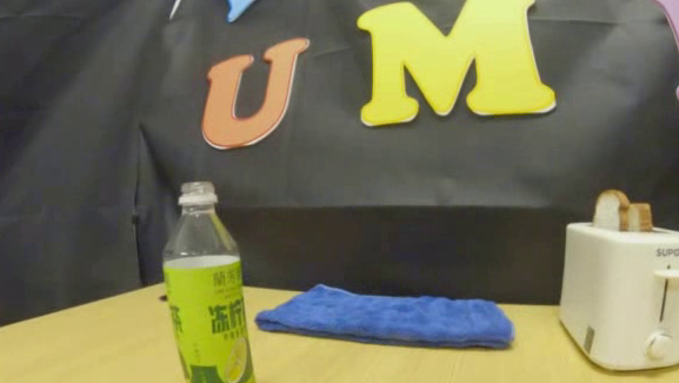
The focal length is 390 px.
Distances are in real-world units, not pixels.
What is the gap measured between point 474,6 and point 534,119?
0.981ft

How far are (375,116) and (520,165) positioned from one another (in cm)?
29.0

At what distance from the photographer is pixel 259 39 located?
918mm

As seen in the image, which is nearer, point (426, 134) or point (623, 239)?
point (623, 239)

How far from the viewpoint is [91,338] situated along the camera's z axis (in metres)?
0.439

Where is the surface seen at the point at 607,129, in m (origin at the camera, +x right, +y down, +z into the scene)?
(0.415, -0.137, 0.483)

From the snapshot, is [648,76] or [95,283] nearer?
[648,76]

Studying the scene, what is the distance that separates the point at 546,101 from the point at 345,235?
0.455m

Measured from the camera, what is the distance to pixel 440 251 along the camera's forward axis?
618 millimetres

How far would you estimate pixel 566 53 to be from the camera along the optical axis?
52.9 cm

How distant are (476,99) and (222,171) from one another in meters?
0.588

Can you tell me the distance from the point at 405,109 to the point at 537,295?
0.444 meters

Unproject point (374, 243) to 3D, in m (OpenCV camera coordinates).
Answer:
(0.064, 0.106, 0.676)

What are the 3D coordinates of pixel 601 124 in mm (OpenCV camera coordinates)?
(407, -146, 489)

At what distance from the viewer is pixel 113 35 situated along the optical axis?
998 millimetres

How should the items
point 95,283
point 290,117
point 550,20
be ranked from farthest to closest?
point 95,283
point 290,117
point 550,20

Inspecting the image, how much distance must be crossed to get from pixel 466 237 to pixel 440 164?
0.150 metres

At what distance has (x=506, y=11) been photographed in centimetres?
59.4

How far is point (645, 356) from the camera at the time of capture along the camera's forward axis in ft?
0.812

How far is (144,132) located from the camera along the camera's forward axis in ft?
3.441

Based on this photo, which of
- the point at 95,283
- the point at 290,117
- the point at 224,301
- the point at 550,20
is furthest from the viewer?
the point at 95,283

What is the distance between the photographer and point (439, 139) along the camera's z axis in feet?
2.106

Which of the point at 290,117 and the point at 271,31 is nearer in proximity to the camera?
the point at 290,117
